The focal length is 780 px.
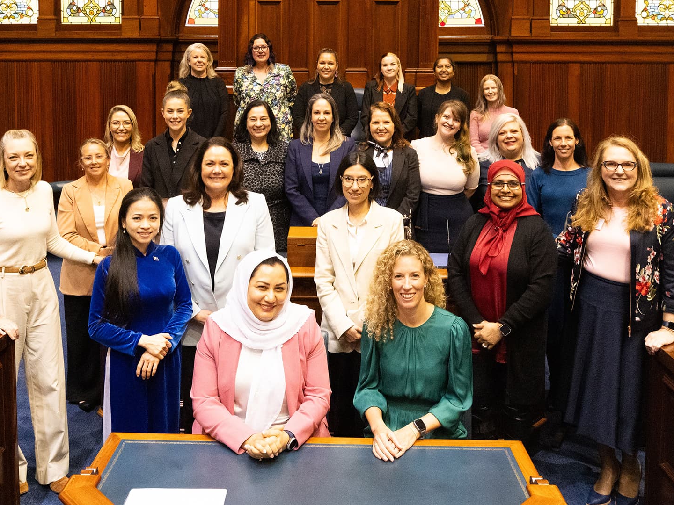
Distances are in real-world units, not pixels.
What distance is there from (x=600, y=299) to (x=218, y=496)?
1762 millimetres

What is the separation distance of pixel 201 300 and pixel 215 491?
4.37ft

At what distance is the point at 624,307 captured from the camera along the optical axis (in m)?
2.95

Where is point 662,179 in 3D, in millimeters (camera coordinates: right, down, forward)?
(2846, -641, 6819)

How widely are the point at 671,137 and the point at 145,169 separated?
5.39 meters

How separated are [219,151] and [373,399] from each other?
1.23 m

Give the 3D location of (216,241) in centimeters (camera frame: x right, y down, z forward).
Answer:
(-48, -4, 314)

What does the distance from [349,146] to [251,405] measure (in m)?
1.90

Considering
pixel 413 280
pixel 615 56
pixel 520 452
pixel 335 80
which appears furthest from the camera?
pixel 615 56

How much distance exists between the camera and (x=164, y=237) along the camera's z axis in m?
3.17

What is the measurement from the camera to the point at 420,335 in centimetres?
255

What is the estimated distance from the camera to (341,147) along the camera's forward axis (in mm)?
3941

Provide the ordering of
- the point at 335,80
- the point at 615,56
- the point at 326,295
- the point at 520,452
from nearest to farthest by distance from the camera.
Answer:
the point at 520,452, the point at 326,295, the point at 335,80, the point at 615,56

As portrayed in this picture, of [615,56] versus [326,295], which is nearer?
[326,295]

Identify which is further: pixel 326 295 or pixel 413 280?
pixel 326 295

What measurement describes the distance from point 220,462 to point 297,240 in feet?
4.75

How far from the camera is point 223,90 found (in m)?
5.16

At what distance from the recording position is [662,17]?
7236 mm

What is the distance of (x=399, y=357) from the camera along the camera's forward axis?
255 centimetres

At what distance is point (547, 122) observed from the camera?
24.1ft

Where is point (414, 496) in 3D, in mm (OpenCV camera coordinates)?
(190, 595, 1902)

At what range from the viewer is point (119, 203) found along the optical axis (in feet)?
11.8

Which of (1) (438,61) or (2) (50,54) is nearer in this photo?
(1) (438,61)
